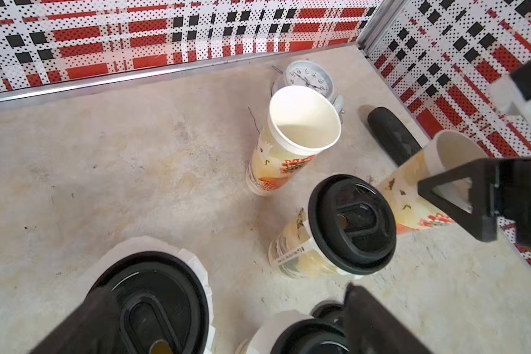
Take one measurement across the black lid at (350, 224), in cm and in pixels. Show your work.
True span ≈ 8.1 cm
Endpoints: (318, 245), (387, 202)
Span in the image = √((387 − 318)² + (245 − 202)²) = 81 px
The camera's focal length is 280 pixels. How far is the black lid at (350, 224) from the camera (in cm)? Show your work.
Depth = focal length × true span ÷ span in the image = 280 × 8.1 ÷ 81 = 28.0 cm
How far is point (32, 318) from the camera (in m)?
0.323
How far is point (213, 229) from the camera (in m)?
0.416
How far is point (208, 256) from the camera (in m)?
0.397
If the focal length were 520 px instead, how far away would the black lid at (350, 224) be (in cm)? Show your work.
Depth = focal length × true span ÷ span in the image = 520 × 8.1 ÷ 81 = 52.0 cm
